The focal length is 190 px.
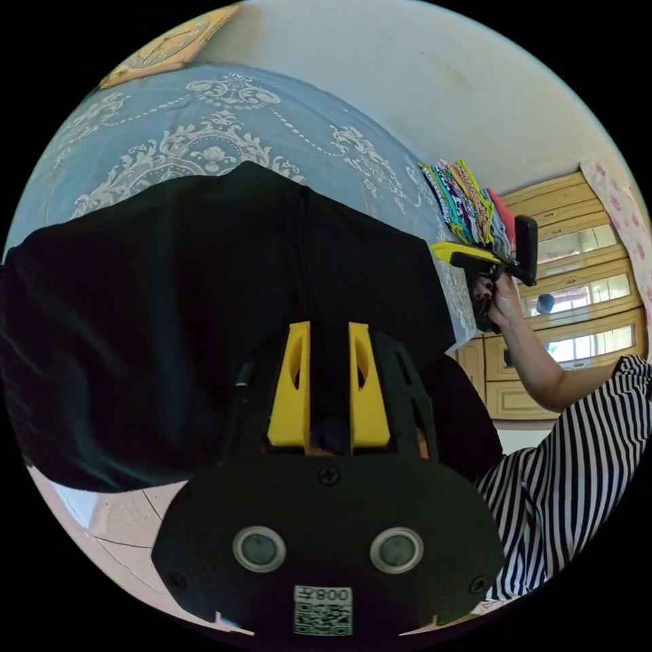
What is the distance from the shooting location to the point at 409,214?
0.540m

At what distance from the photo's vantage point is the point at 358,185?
399 mm

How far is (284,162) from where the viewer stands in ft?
0.904

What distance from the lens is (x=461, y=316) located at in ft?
2.176

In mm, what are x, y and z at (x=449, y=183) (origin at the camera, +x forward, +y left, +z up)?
(737, -676, 826)

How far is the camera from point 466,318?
70.6 centimetres

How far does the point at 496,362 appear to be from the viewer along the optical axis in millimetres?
1553

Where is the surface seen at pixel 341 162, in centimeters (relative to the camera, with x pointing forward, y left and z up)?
(37.5, -3.3, 43.5)

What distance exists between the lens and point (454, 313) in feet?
2.019

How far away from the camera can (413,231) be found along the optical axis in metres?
0.528

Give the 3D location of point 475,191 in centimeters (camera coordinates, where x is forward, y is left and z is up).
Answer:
(65.8, -78.0, 74.3)

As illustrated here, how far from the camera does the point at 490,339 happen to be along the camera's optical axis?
1.628m
